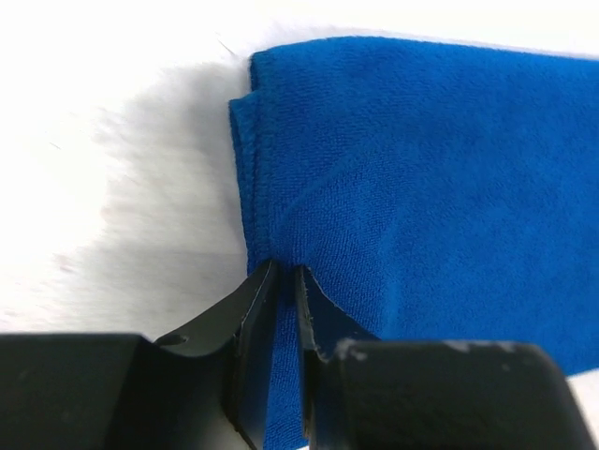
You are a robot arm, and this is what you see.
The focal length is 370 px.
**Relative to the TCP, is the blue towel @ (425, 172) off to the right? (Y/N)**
Y

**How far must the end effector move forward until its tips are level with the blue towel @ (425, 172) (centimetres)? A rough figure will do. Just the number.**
4

